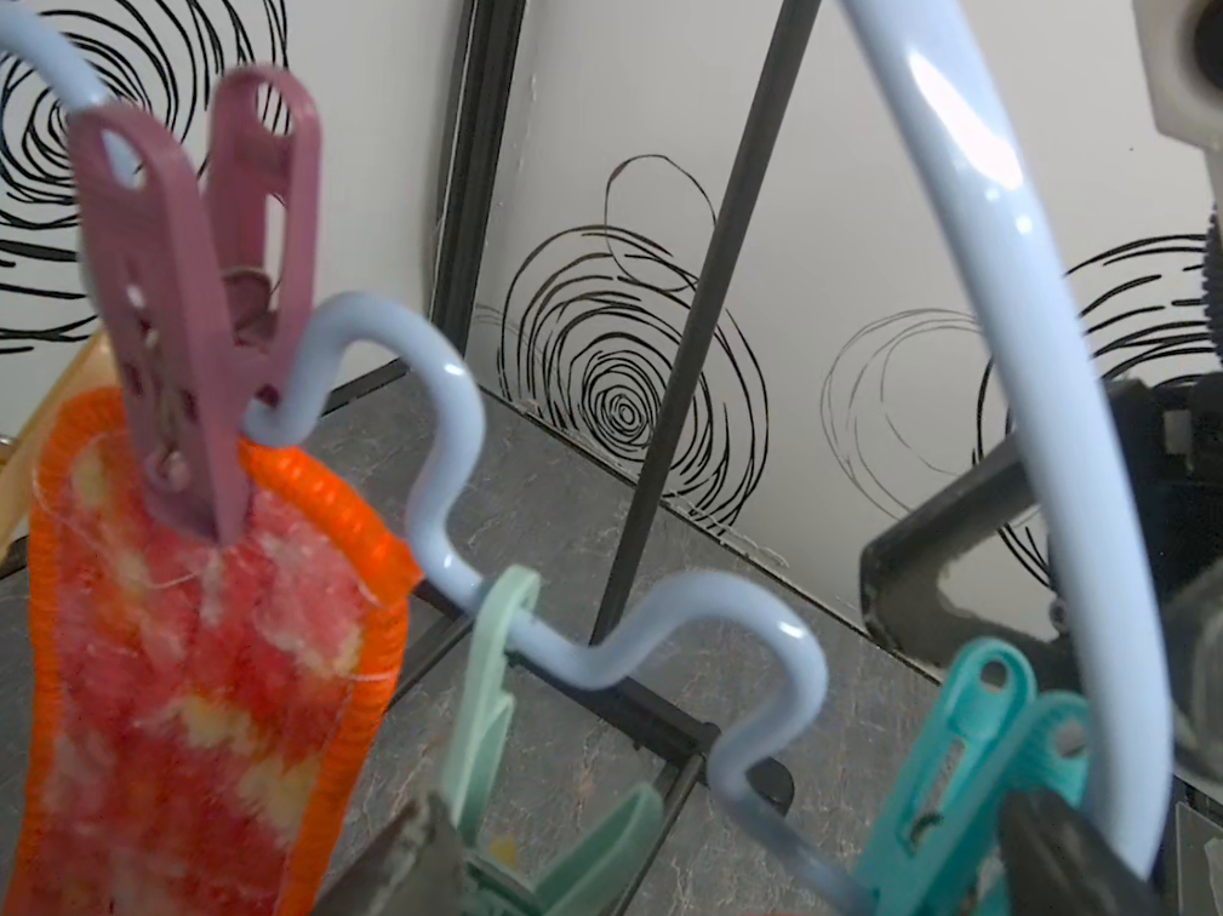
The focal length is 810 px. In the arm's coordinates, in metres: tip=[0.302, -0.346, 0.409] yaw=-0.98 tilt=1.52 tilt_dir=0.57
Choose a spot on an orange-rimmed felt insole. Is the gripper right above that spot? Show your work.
Orange-rimmed felt insole: pixel (217, 658)
Going straight down, the gripper lands at: (731, 828)
Error right in the image ≈ -0.071 m
Error up in the image ≈ 0.026 m
Image right, in the arm's axes = (cos(yaw), sin(yaw)) = (cos(-0.98), sin(-0.98)) = (0.557, -0.830)
Image up, in the arm's axes = (-sin(yaw), cos(yaw)) = (0.830, 0.557)
Move = error right * image right + error up * image up = -0.071 * (0.557, -0.830) + 0.026 * (0.830, 0.557) = (-0.018, 0.073) m
Target = tip + move = (0.302, -0.346) + (-0.018, 0.073) = (0.284, -0.273) m
Distance to move = sqrt((-0.018)^2 + 0.073^2) = 0.075 m
Lined up (within 0.02 m)? 0.075 >= 0.02, so no
